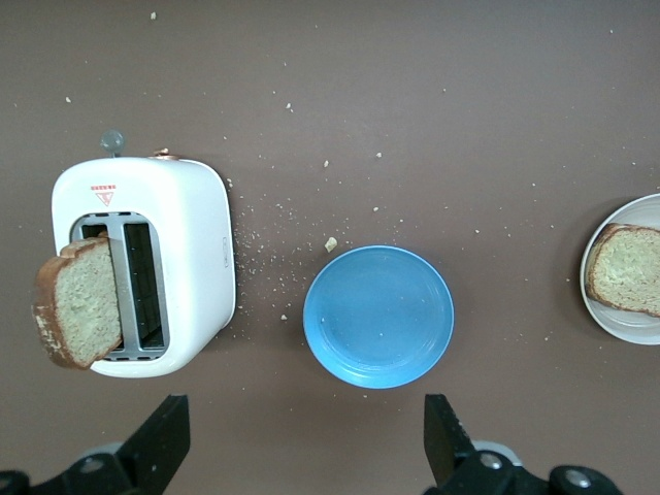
Relative to where the gripper currently aims, the slice near 76,306 lies 20.8 cm left and 0.1 cm up.
Per the wrist feed, pointing the jaws at the toaster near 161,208 needs a move up.
Distance from the fingertips to the blue plate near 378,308: 38.5 cm.
The left/right gap between the gripper fingers and the toaster measures 15.1 cm left.
The slice near 76,306 has a depth from the camera of 33.7 cm.
Depth-wise, along the approach, the toaster lies in front of the fingers by 21.5 cm.
